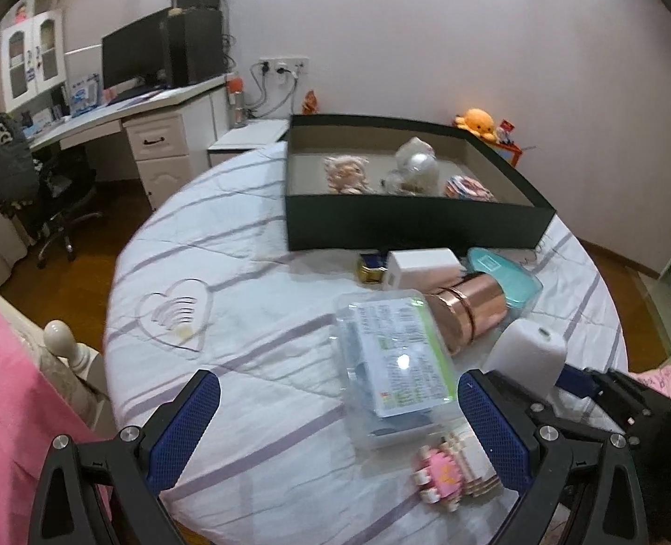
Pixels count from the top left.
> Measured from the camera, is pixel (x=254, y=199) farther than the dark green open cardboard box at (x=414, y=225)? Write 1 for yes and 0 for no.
1
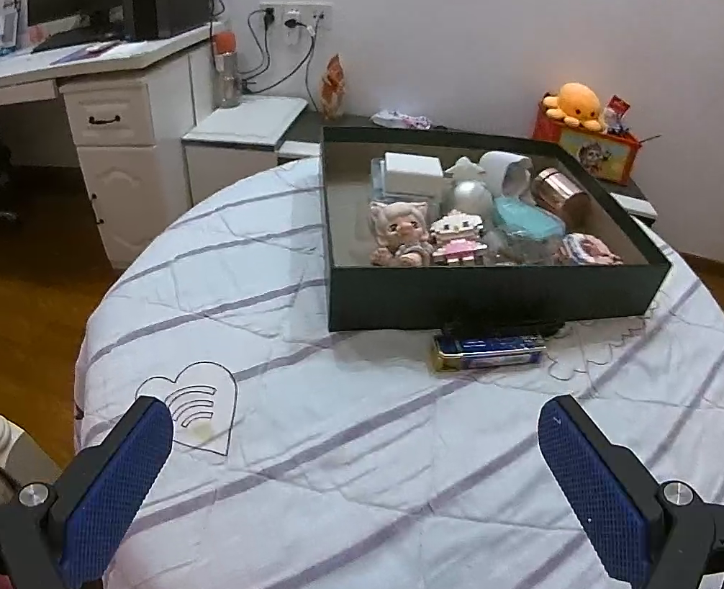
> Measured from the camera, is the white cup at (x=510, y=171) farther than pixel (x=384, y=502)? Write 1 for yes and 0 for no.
1
